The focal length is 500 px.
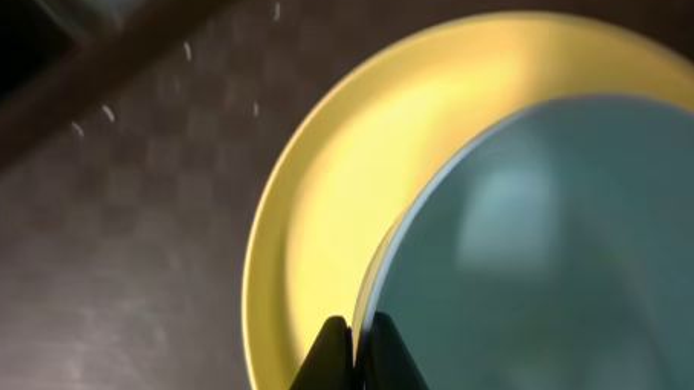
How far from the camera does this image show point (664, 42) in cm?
19.2

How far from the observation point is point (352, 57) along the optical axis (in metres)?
0.187

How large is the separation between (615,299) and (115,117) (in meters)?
0.172

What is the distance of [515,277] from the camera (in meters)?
0.128

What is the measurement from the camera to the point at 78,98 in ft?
0.576

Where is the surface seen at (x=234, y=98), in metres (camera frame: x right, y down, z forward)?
(-0.042, -0.036, 0.183)

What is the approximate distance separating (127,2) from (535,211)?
6.08 inches

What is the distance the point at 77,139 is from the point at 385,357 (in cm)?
15.2

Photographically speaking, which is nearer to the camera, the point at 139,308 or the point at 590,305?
the point at 590,305

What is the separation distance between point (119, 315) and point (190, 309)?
0.079 ft

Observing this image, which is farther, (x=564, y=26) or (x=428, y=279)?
(x=564, y=26)

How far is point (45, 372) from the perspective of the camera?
16.8cm

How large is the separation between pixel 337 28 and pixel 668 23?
0.132m

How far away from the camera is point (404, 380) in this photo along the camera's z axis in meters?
0.069

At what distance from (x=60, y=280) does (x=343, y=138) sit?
0.359 feet

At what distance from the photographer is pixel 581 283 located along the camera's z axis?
13.0cm

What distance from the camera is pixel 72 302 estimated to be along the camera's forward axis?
0.171 m

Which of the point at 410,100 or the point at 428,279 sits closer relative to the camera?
the point at 428,279

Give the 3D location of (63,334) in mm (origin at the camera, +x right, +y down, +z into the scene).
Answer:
(-96, 47, 170)

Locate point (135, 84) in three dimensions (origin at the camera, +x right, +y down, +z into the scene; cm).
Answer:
(-7.8, -4.1, 18.2)

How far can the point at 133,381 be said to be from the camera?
0.169 m
